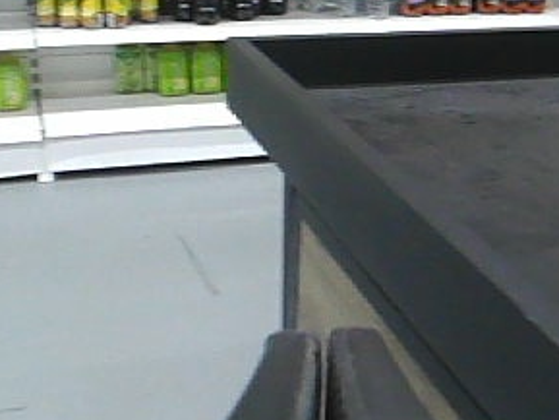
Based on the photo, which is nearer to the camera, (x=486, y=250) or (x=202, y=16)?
(x=486, y=250)

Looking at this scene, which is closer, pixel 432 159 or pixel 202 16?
pixel 432 159

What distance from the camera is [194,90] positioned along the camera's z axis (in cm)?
311.3

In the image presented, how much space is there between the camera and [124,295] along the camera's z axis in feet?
7.182

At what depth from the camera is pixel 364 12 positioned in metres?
3.097

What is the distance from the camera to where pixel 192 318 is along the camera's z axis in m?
2.087

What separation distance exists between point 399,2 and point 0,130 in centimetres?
131.5

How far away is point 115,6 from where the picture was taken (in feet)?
9.265

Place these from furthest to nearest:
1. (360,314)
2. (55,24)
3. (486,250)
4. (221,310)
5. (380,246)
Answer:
(55,24) > (221,310) > (360,314) > (380,246) > (486,250)

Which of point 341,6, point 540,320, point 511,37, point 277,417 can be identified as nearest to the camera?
point 277,417

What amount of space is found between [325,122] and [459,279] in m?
0.309

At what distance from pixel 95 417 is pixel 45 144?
48.84 inches

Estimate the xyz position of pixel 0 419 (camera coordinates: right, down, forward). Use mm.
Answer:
(-494, 370, 1750)

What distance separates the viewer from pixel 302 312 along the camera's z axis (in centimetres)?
131.6

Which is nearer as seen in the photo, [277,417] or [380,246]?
[277,417]

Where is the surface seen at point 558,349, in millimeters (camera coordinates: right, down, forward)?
(161, 81, 554)

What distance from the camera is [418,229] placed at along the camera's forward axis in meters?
0.732

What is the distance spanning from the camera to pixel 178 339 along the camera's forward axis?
200.1 centimetres

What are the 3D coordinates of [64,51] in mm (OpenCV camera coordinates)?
(-692, -513, 3094)

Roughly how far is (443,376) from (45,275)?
1.580 m

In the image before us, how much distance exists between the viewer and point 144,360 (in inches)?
75.97

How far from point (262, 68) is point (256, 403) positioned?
1045 mm

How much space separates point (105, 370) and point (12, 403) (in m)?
0.183
